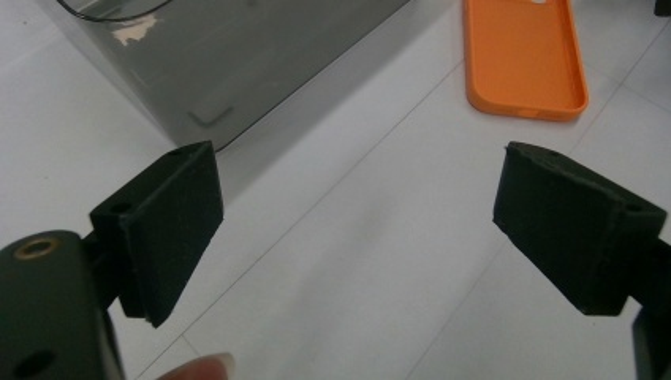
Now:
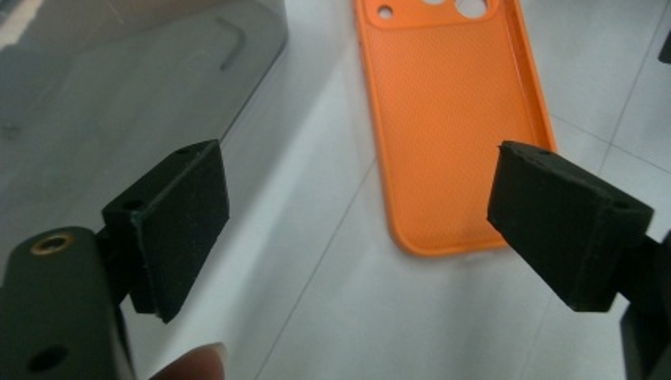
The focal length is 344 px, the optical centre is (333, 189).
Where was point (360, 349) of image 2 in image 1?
[438, 151]
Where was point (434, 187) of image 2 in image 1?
[499, 79]
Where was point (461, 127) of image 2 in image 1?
[521, 53]
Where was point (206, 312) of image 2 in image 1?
[346, 110]
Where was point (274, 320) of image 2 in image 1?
[387, 124]
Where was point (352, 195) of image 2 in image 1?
[446, 73]
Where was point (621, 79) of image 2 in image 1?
[633, 52]
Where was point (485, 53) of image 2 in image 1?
[542, 20]
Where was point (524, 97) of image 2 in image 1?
[565, 47]
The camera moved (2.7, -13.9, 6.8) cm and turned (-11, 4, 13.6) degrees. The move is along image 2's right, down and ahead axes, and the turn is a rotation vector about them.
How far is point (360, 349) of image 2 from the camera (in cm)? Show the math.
Match in image 1: (438, 151)
Lens distortion: small
Corrected for the turn = (438, 151) rotated by (11, -4, -13.6) degrees = (397, 62)
Disparity in y = 62 − 349 = -287 px
Pixels from centre = 62 − 189 = -127 px
Depth = (focal length × move down − pixels from centre × move ahead) / disparity = (344 × (-13.9) − (-127) × 6.8) / (-287) = (-4781.6 − (-863.6)) / (-287) = -3918 / (-287) = 13.7 cm
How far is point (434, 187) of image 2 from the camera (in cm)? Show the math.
Match in image 1: (499, 79)
Lens distortion: small
Corrected for the turn = (499, 79) rotated by (11, -4, -13.6) degrees = (444, -31)
Disparity in y = -31 − 187 = -218 px
Pixels from centre = -31 − 189 = -220 px
Depth = (focal length × move down − pixels from centre × move ahead) / disparity = (344 × (-13.9) − (-220) × 6.8) / (-218) = (-4781.6 − (-1496)) / (-218) = -3285.6 / (-218) = 15.1 cm
